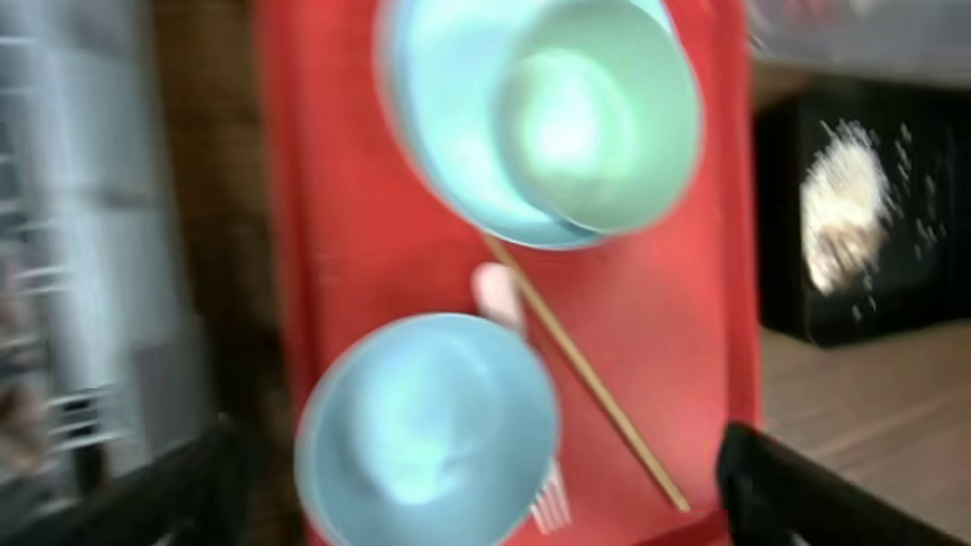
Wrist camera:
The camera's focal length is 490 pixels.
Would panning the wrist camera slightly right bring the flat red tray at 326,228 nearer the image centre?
No.
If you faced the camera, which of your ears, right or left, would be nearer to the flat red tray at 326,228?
Right.
